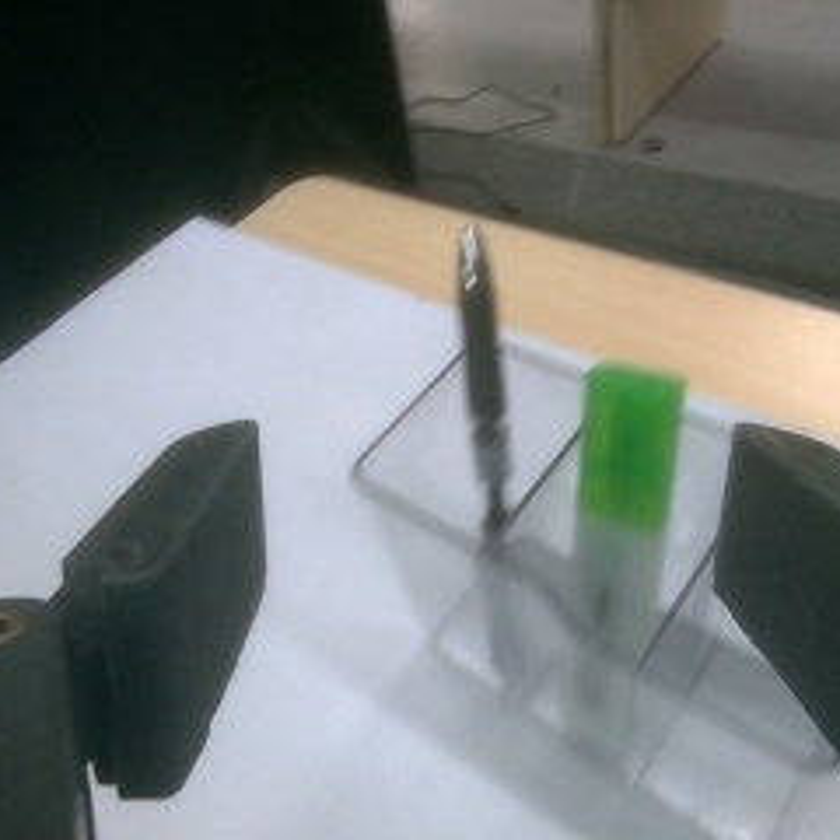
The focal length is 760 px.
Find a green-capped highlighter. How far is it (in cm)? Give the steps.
Location: (631, 397)
Edges: (577, 555), (660, 561)
Size in the image = √((660 - 577)² + (561 - 555)²) = 83 px
True size ≈ 2.2 cm
Depth = focal length · true size / size in the image = 760 · 2.2 / 83 = 20.1 cm
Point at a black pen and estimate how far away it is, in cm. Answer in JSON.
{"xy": [477, 299], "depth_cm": 21.2}
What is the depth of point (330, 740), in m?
0.260
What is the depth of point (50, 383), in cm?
41.9
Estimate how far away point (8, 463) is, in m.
0.382
